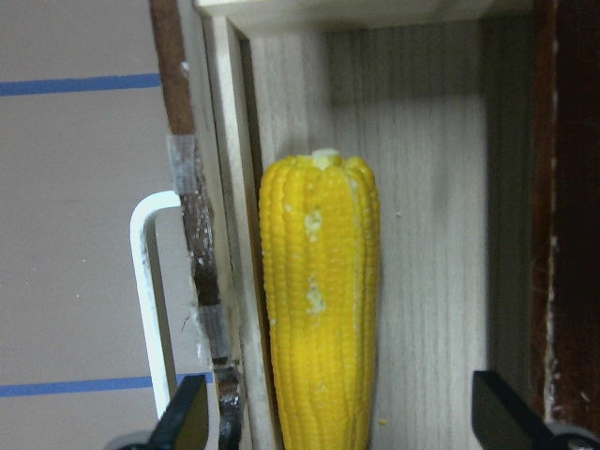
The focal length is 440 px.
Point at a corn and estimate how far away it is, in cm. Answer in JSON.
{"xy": [320, 203], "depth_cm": 18.9}
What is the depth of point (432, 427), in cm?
28.6
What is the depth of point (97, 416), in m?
0.385
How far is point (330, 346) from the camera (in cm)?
20.4
